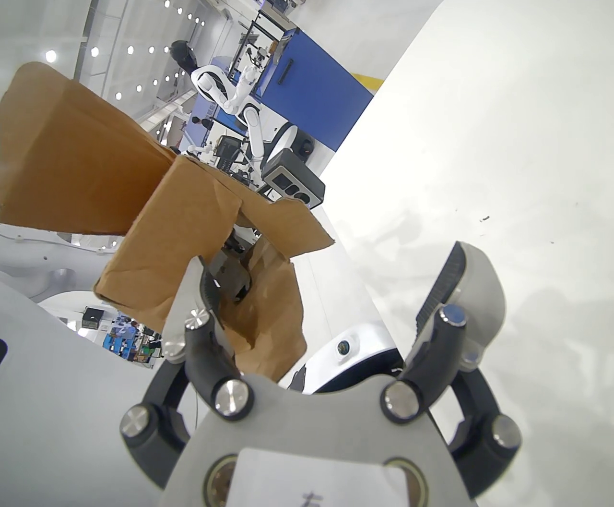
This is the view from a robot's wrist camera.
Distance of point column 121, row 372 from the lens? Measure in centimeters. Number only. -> 31.3
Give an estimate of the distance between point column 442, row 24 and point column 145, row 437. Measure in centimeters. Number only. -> 77.3
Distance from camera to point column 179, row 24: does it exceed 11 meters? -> no
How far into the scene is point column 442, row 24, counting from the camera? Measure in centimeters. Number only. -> 49.3
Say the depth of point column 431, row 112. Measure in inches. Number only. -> 17.2
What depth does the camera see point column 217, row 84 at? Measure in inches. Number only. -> 77.8
